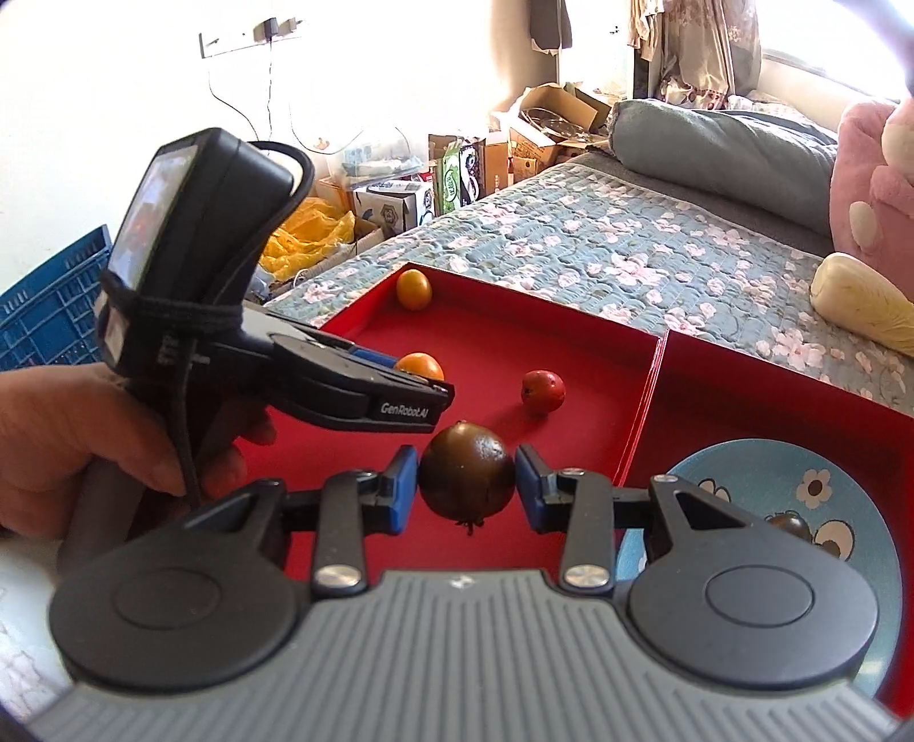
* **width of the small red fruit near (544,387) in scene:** 1.2in
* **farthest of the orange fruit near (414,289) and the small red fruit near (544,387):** The orange fruit
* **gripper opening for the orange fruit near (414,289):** 1.2in
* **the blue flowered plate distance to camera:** 8.3in
